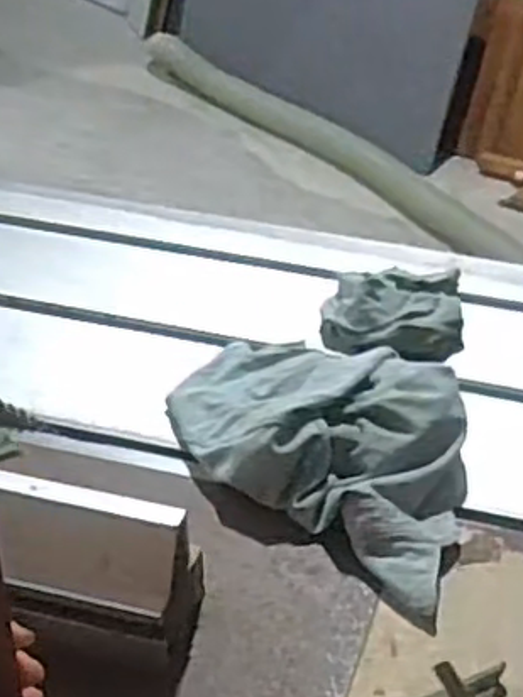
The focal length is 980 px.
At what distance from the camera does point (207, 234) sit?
1.076 m

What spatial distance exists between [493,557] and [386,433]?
0.116 metres

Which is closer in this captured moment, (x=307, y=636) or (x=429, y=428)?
(x=307, y=636)

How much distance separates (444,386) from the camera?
0.733 metres

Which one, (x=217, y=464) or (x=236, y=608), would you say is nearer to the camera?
(x=236, y=608)

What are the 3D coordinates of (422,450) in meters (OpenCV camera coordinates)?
(0.115, 0.074, 0.694)

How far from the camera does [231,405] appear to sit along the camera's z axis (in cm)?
77.1

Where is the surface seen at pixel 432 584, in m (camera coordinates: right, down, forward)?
(0.113, 0.156, 0.629)

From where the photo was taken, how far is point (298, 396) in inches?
29.10

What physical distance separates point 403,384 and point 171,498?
0.636 feet

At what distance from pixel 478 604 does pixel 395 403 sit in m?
0.160

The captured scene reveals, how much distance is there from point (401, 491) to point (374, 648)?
12.6 cm

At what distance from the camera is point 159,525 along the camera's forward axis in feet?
1.877

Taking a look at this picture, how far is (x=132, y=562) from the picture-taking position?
0.569 m

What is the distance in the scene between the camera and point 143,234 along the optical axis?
42.02 inches

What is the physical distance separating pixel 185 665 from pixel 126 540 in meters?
0.094

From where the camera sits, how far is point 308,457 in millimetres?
694

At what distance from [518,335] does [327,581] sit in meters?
0.376

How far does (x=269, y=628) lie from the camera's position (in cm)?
61.7

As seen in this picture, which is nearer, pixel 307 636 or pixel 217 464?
pixel 307 636

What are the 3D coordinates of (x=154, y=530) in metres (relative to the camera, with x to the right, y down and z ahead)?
(-0.062, 0.107, 0.572)
